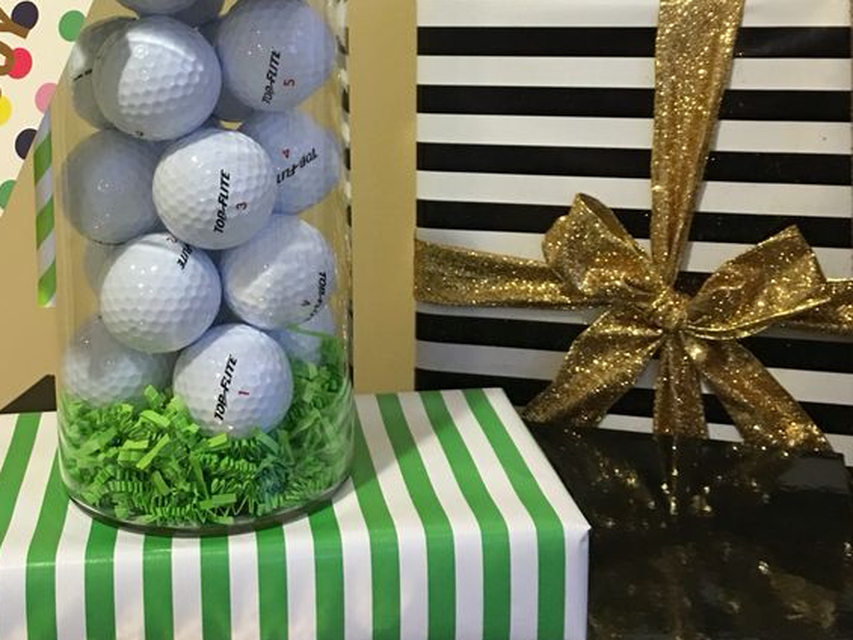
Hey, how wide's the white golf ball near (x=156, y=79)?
0.043 m.

